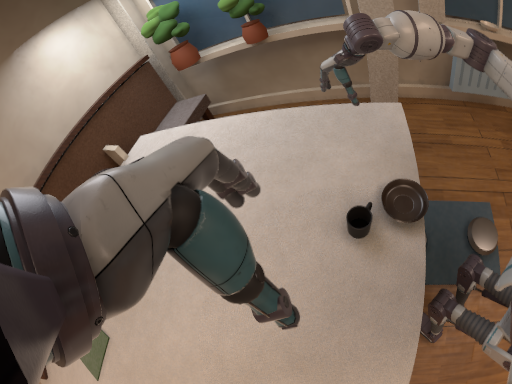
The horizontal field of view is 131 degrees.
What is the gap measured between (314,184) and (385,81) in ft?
5.26

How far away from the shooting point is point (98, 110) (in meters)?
1.51

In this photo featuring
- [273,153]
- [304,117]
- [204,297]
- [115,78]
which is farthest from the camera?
[115,78]

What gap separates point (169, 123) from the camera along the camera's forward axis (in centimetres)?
205.7

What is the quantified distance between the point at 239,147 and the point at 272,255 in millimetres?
568

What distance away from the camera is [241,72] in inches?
94.49

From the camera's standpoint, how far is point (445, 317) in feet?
2.00

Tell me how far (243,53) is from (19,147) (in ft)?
7.78

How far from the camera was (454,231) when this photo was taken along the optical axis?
1.07 meters

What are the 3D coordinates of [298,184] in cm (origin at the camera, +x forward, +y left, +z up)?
(81.0, -15.5, 2.7)

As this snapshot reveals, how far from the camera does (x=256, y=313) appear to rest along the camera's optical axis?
0.14m

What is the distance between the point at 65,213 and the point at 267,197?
784 mm

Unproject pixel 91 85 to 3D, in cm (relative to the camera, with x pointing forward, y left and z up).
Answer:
(154.8, 155.0, 100.3)

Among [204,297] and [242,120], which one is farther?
[242,120]

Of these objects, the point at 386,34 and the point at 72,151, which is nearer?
the point at 386,34

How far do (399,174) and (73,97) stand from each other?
238.1cm

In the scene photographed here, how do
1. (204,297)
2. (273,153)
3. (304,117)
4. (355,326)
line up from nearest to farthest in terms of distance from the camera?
(355,326), (204,297), (273,153), (304,117)

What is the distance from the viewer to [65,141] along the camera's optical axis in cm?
124.8

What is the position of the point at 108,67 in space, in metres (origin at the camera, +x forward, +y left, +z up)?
(1.669, 1.481, 1.250)

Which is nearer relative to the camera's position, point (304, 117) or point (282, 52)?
point (304, 117)

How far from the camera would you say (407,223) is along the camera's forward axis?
57.3 cm

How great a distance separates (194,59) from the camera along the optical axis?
176.7cm

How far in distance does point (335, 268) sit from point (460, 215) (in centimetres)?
129.4
